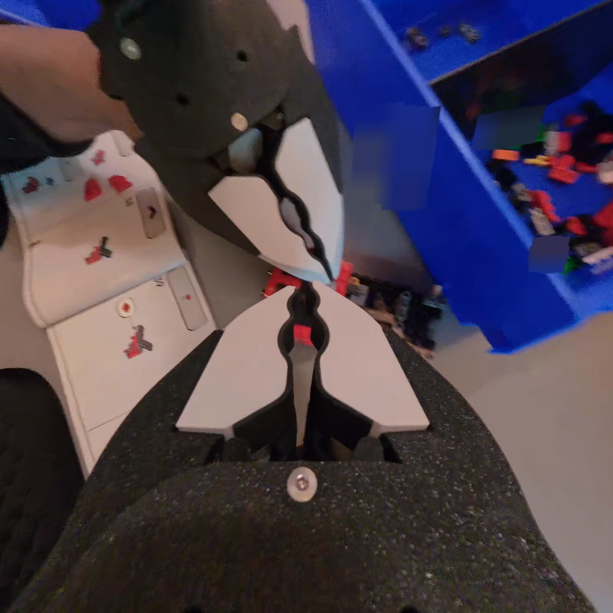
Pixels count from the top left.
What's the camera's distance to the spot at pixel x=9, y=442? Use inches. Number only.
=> 7.1
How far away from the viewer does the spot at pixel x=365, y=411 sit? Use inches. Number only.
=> 2.6
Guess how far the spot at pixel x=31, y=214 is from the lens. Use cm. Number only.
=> 22.9
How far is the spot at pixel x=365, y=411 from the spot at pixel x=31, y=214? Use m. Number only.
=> 0.326
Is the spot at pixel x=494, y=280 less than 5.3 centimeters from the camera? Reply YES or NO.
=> NO.
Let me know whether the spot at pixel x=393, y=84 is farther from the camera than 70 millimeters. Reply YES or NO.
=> YES.
